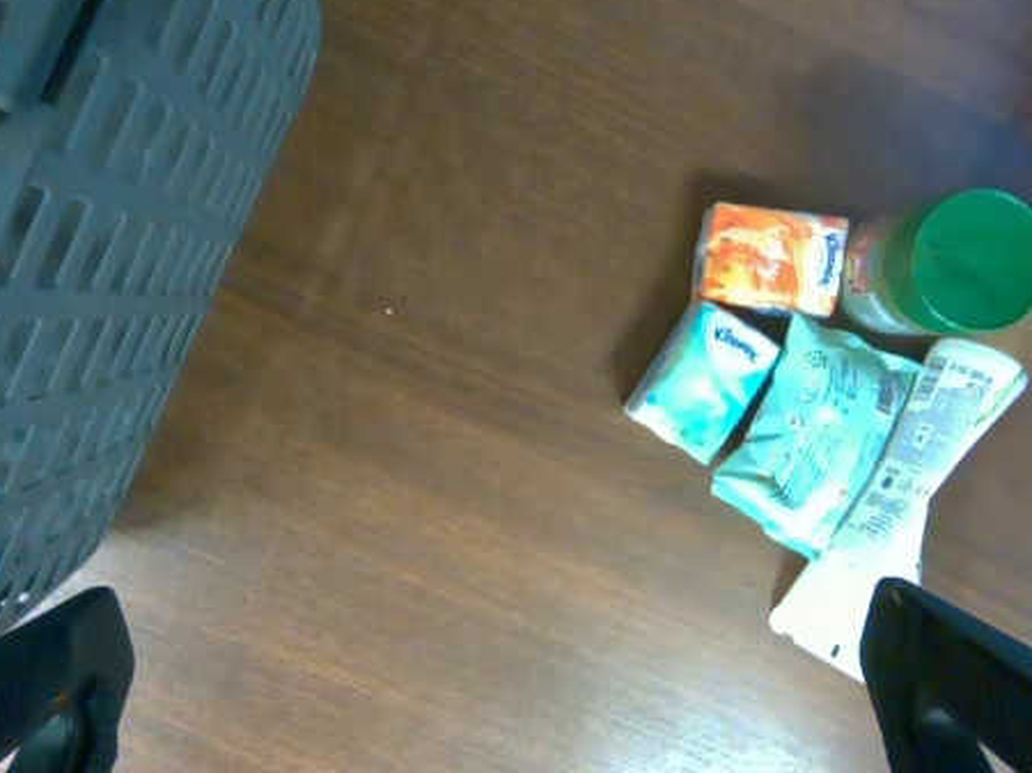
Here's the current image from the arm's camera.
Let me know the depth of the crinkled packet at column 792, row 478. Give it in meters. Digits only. 0.382
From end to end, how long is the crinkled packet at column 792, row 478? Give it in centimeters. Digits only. 11.3
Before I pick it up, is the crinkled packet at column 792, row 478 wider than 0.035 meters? yes
